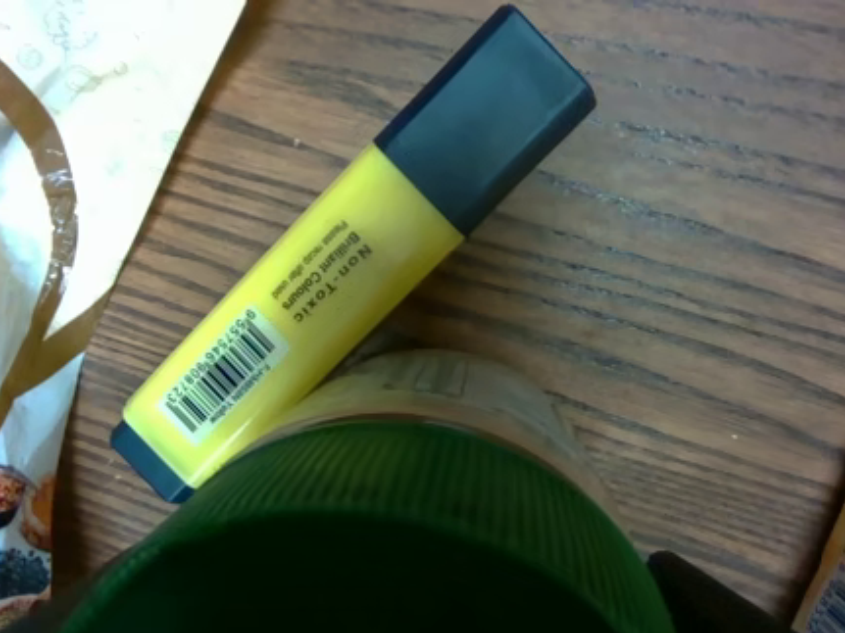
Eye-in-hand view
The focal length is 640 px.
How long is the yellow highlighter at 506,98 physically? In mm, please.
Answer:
111 millimetres.
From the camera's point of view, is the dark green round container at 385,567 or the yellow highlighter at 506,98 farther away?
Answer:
The yellow highlighter.
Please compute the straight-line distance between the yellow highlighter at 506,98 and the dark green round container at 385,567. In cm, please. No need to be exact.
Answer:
9 centimetres.
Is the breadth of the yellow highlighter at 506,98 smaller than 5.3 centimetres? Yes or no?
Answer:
Yes.
